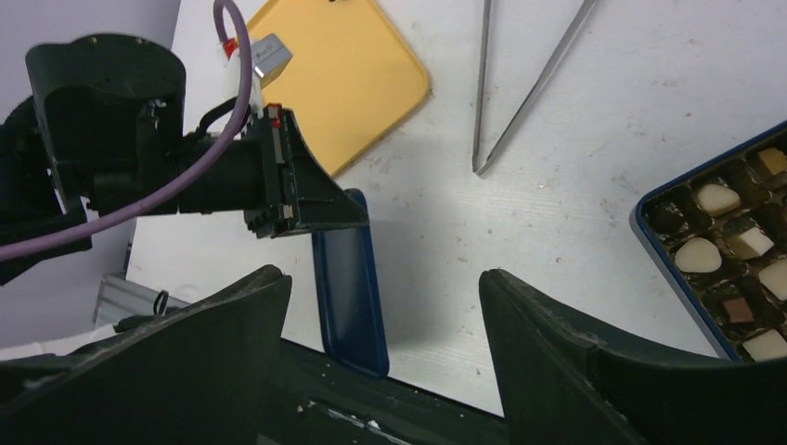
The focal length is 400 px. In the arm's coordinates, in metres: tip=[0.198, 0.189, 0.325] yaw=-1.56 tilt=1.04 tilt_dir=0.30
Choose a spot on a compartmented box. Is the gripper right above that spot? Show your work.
Compartmented box: pixel (709, 222)
Spot straight below the gripper: (513, 267)
Error right in the image ≈ 0.170 m
Error up in the image ≈ 0.040 m
Image right, in the arm's axes = (cos(yaw), sin(yaw)) = (cos(-1.56), sin(-1.56)) = (0.011, -1.000)
Image up, in the arm's axes = (-sin(yaw), cos(yaw)) = (1.000, 0.011)
Move = error right · image right + error up · image up = 0.170 · (0.011, -1.000) + 0.040 · (1.000, 0.011) = (0.042, -0.170) m
New position = tip + move = (0.198, 0.189) + (0.042, -0.170) = (0.240, 0.019) m
Distance to move = √(0.042² + (-0.170)²) = 0.175 m
Lined up (within 0.02 m)? 0.175 ≥ 0.02, so no
